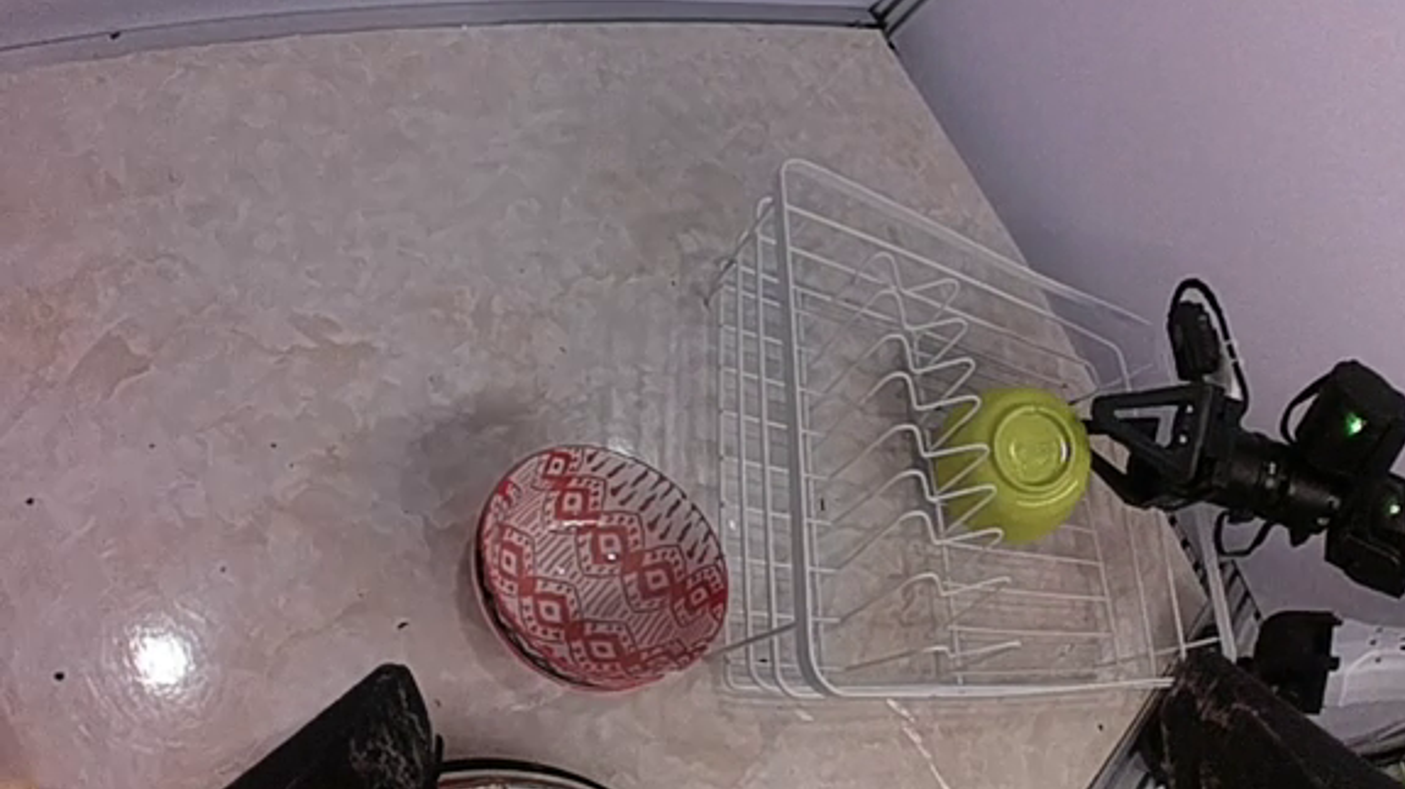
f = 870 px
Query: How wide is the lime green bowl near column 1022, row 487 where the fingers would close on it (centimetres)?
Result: Just about 10.6 centimetres.
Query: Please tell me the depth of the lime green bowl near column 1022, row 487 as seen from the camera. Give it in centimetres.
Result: Its depth is about 53.1 centimetres.
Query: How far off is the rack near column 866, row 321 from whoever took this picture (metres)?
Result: 0.660 metres or so.
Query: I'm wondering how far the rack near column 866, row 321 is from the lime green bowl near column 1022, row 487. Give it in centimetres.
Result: I'd say 18.8 centimetres.
